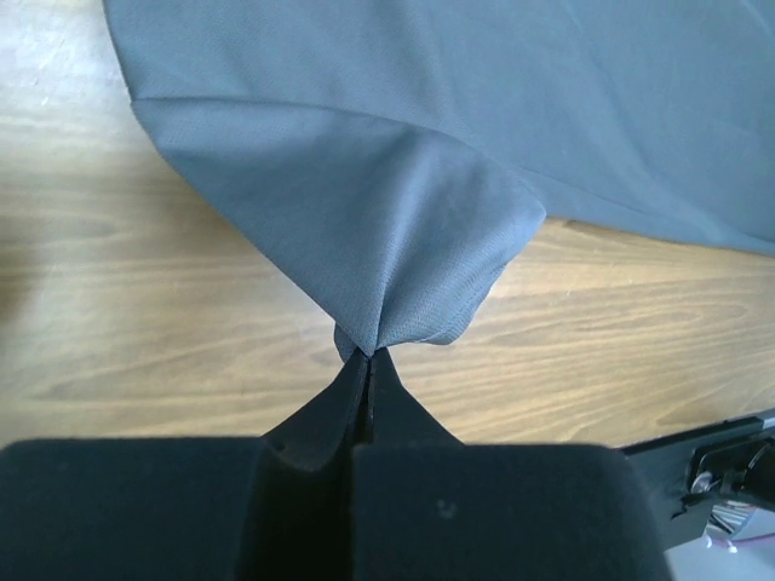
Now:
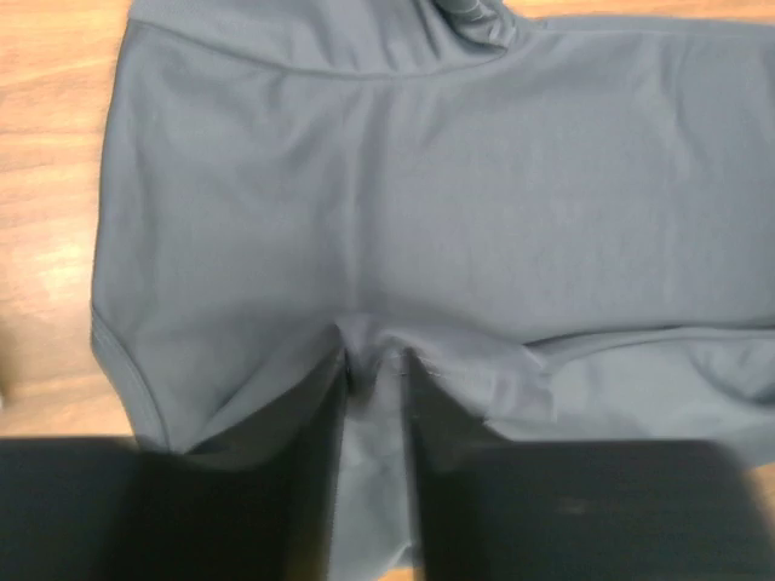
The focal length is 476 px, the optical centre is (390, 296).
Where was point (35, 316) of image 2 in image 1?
out of view
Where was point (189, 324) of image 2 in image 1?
out of view
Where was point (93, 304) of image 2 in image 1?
out of view
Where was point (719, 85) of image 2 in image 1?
out of view
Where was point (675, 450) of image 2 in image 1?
on the gripper
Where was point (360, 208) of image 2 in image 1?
out of view
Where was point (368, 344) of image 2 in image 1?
moved
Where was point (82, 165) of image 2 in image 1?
out of view
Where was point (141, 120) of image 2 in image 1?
out of view
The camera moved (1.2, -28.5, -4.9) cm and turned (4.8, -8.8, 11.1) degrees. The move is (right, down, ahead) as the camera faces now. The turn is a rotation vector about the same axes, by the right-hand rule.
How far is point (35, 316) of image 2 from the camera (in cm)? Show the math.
In image 1: out of view, so can't triangulate
Depth ≈ 19.9 cm
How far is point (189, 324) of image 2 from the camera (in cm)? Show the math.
In image 1: out of view, so can't triangulate
Depth ≈ 21.9 cm
